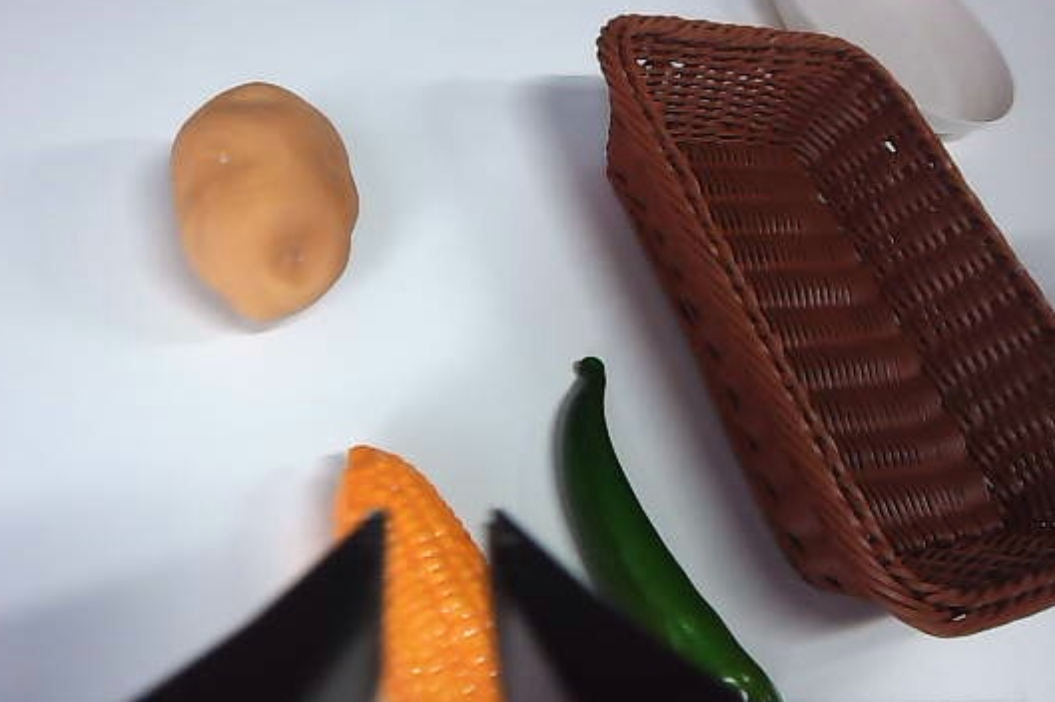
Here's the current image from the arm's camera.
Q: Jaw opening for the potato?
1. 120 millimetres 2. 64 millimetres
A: 2. 64 millimetres
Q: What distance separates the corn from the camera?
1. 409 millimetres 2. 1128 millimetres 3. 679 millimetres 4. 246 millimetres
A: 4. 246 millimetres
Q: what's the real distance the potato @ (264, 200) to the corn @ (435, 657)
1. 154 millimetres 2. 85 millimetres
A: 1. 154 millimetres
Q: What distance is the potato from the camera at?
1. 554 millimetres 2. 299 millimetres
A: 2. 299 millimetres
